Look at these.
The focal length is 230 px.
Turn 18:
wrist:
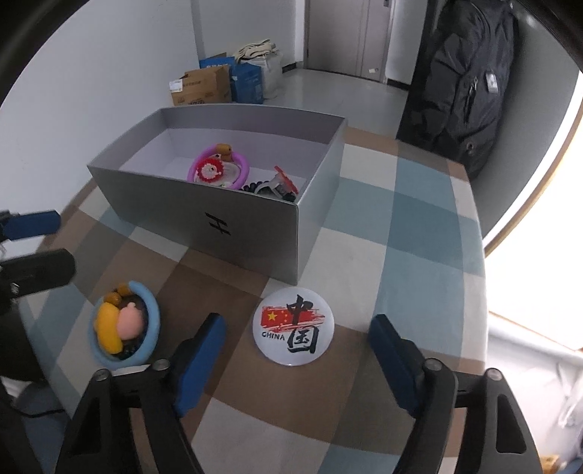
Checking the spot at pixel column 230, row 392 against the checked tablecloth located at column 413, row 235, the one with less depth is the spot at pixel column 230, row 392.
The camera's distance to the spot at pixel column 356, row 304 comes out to twelve centimetres.
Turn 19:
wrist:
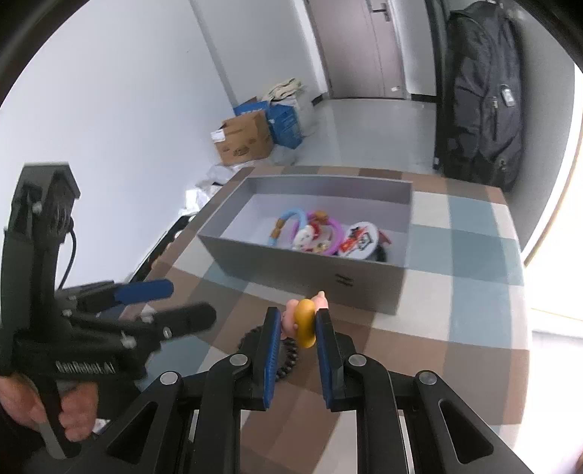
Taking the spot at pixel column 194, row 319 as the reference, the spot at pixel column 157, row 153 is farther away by seventy-seven centimetres.
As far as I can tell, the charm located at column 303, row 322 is eleven centimetres from the camera.
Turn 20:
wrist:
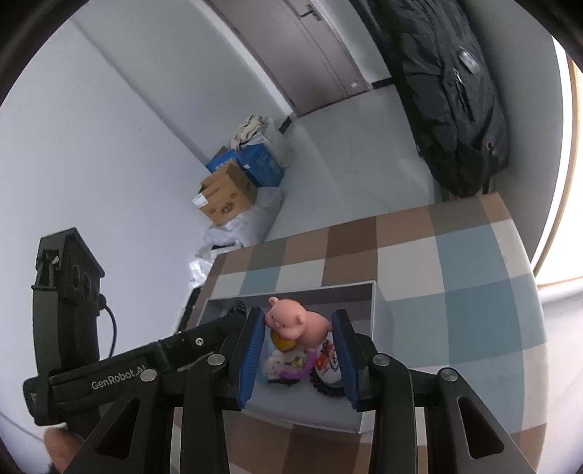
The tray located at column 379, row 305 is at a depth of fourteen centimetres.
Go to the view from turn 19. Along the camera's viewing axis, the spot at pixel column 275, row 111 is one hundred twenty-one centimetres out.
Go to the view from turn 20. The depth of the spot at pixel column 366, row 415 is nine centimetres.
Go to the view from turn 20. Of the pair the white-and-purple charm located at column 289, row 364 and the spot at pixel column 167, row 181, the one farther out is the spot at pixel column 167, row 181.
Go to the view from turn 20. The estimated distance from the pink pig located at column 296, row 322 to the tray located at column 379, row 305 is six centimetres.
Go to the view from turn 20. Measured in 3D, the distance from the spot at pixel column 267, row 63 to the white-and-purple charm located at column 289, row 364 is two hundred fifty-five centimetres.
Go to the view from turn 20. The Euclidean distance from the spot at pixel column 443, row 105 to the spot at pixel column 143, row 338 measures one hundred twenty-three centimetres.
